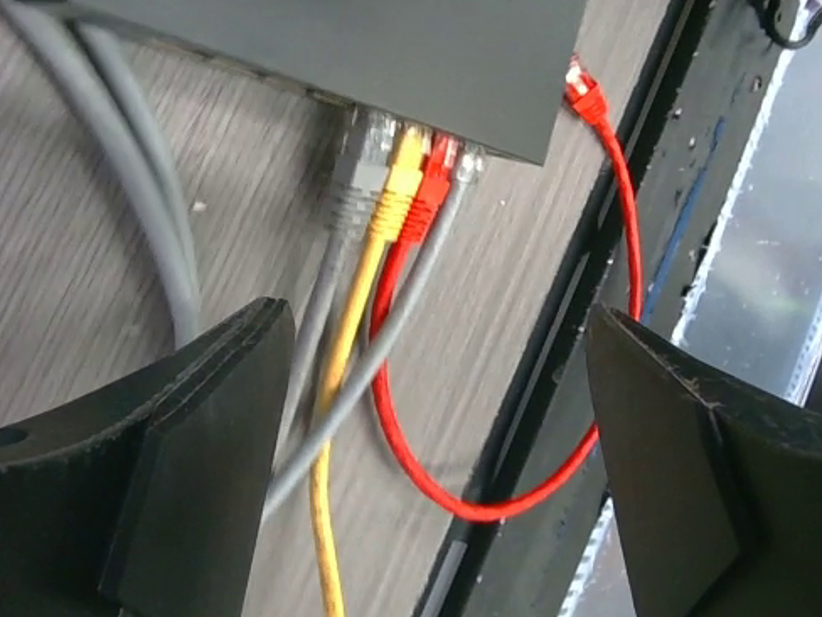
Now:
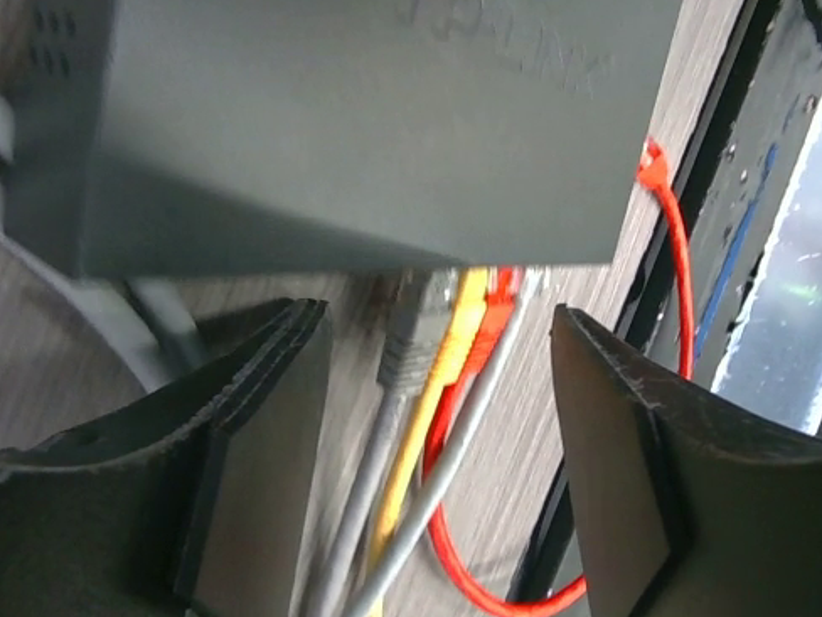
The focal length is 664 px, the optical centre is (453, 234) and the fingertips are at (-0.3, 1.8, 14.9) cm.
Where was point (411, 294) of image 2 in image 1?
[353, 146]
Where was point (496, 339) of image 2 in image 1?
[434, 213]
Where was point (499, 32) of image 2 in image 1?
out of view
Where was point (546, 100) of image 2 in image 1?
out of view
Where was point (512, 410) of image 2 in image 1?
[459, 313]
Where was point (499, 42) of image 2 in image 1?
out of view
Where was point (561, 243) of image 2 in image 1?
[492, 132]
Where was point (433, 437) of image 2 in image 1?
[379, 301]
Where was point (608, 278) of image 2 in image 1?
[554, 207]
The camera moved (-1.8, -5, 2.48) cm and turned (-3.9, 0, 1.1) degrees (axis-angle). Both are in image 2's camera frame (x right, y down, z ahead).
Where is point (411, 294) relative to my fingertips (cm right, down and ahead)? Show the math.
In image 1: (353, 146)
Lens distortion: small
Corrected for the turn = (353, 146) rotated by (3.9, 0, -1.1) degrees = (350, 101)
Shift in y = 101 - 294 = -193 px
Pixels from centre = 101 - 234 = -133 px
Depth = (focal length · move down - pixels from centre · move ahead) / shift = (664 · (-5) - (-133) · 2.48) / (-193) = (-3320 - (-329.84)) / (-193) = -2990.16 / (-193) = 15.5 cm
Right of the camera = (x - centre x) · depth / focal length = (411 - 453) · 15.5 / 664 = -1.0 cm
Down from the camera = (y - centre y) · depth / focal length = (294 - 234) · 15.5 / 664 = 1.4 cm
Offset = (right, down, depth) - fingertips = (-1.0, 1.4, 15.5) - (-0.3, 1.8, 14.9) = (-0.7, -0.4, 0.6) cm
Between the fingers? maybe
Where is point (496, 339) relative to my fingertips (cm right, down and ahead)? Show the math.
In image 1: (434, 213)
Lens distortion: small
Corrected for the turn = (434, 213) rotated by (3.9, 0, -1.1) degrees = (433, 168)
Shift in y = 168 - 339 = -171 px
Pixels from centre = 168 - 234 = -66 px
Depth = (focal length · move down - pixels from centre · move ahead) / shift = (664 · (-5) - (-66) · 2.48) / (-171) = (-3320 - (-163.68)) / (-171) = -3156.32 / (-171) = 18.5 cm
Right of the camera = (x - centre x) · depth / focal length = (496 - 453) · 18.5 / 664 = 1.2 cm
Down from the camera = (y - centre y) · depth / focal length = (339 - 234) · 18.5 / 664 = 2.9 cm
Offset = (right, down, depth) - fingertips = (1.2, 2.9, 18.5) - (-0.3, 1.8, 14.9) = (1.5, 1.1, 3.6) cm
Between the fingers? no
